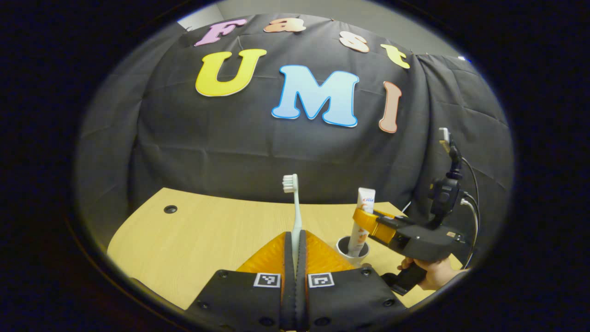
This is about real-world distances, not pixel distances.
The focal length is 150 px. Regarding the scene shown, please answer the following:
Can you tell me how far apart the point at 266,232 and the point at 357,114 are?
0.722 meters

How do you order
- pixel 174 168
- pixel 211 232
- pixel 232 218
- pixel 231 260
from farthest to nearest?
pixel 174 168 → pixel 232 218 → pixel 211 232 → pixel 231 260

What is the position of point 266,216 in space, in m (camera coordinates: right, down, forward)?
(-0.107, 0.193, 0.518)

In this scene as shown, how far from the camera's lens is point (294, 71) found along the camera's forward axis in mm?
551

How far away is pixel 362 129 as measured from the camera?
683 mm

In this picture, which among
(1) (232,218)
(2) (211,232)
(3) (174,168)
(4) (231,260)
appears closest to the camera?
(4) (231,260)

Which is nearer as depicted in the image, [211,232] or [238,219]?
[211,232]

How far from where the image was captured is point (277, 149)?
670 mm

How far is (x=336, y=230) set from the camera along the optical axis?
0.484 metres

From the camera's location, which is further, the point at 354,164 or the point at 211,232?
the point at 354,164

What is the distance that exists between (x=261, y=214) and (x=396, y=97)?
40.09 inches

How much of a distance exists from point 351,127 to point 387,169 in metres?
0.398

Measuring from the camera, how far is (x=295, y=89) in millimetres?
587

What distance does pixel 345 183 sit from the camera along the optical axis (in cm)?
78.3

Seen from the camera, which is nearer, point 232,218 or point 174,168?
point 232,218

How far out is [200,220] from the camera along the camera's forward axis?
0.396 m

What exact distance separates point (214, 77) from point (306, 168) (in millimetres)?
714

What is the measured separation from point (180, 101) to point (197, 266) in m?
0.809

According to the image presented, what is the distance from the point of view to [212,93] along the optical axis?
0.538 metres

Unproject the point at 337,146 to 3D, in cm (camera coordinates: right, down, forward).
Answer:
(21.1, -13.5, 69.9)

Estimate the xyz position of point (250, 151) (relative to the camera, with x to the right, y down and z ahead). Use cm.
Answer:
(-20.8, -10.2, 65.5)

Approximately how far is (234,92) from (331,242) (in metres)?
0.802

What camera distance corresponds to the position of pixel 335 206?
669 mm
